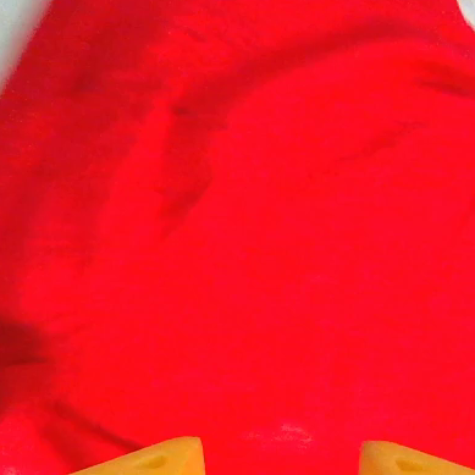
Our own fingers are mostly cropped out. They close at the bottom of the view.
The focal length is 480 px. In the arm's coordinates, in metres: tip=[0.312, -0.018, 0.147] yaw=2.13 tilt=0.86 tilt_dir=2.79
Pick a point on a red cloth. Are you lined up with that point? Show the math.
Red cloth: pixel (298, 237)
Spot straight below the gripper: (62, 382)
Error right in the picture ~ 0.126 m
Error up in the picture ~ 0.070 m
Picture right, in the arm's axes = (cos(yaw), sin(yaw)) = (cos(2.13), sin(2.13)) = (-0.531, 0.848)
Picture up, in the arm's axes = (-sin(yaw), cos(yaw)) = (-0.848, -0.531)
Move = error right * picture right + error up * picture up = 0.126 * (-0.531, 0.848) + 0.070 * (-0.848, -0.531) = (-0.126, 0.070) m
Target = tip + move = (0.312, -0.018) + (-0.126, 0.070) = (0.186, 0.052) m
Distance to move = sqrt((-0.126)**2 + 0.070**2) = 0.144 m
Lined up (within 0.02 m)? 0.144 >= 0.02, so no
